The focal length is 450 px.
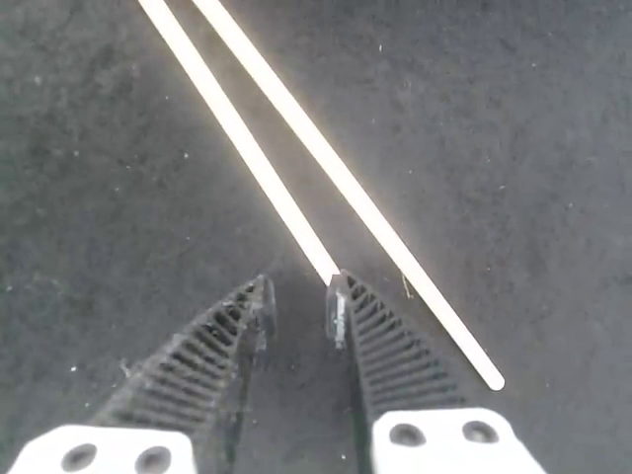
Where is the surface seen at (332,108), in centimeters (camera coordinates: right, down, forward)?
(0.7, -4.1, 14.5)

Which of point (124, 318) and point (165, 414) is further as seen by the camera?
point (124, 318)

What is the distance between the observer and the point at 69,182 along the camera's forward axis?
0.127 m

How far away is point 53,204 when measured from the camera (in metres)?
0.126

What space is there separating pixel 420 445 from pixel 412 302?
8.1 cm

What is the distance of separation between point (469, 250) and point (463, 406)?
0.083 meters

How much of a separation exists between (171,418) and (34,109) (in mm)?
96

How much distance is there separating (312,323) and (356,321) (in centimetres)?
3.9

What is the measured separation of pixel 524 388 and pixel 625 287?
58 mm

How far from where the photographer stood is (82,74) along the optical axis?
128mm

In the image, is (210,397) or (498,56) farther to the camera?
(498,56)

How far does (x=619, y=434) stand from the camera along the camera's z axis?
17.7cm

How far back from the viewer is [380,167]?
0.150 m

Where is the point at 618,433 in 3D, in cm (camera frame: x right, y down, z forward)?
(12.2, 7.9, 17.6)

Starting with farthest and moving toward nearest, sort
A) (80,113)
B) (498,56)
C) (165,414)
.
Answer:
1. (498,56)
2. (80,113)
3. (165,414)

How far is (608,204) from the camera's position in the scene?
172 millimetres

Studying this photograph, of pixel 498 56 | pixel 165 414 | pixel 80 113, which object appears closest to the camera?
pixel 165 414

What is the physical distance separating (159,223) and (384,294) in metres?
0.076

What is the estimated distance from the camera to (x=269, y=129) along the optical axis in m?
0.140

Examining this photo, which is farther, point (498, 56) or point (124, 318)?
point (498, 56)

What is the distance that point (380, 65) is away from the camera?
0.489ft

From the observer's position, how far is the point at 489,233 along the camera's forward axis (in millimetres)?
160

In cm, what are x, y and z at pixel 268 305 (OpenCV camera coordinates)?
(-1.2, 2.1, 12.7)
